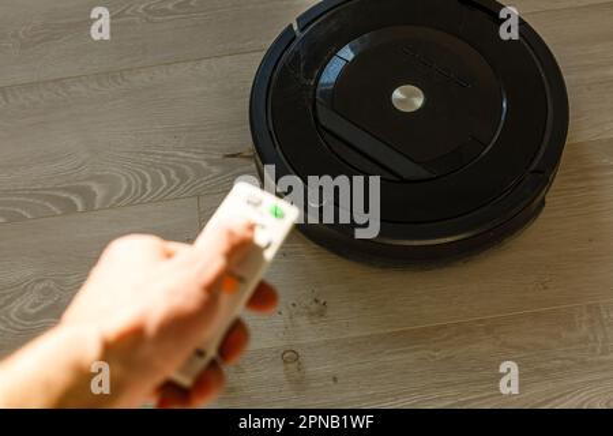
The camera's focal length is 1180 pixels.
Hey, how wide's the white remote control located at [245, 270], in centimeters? 4.4cm
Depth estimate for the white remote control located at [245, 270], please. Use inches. 27.3in
